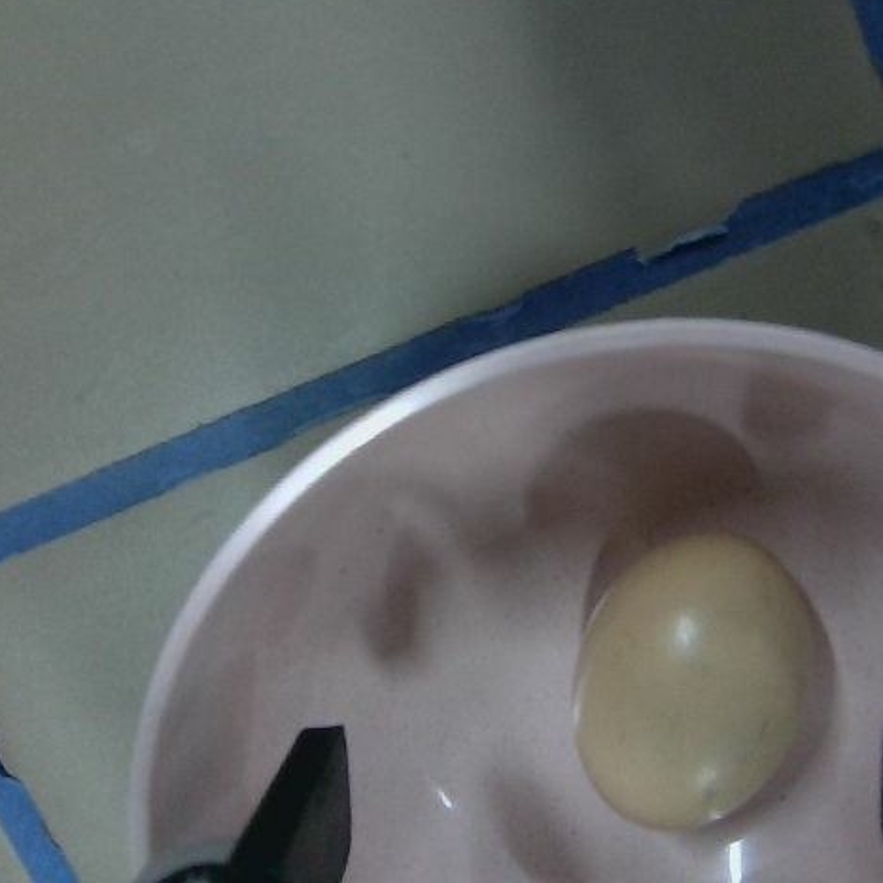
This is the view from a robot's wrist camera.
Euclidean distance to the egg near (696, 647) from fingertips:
1.0 in
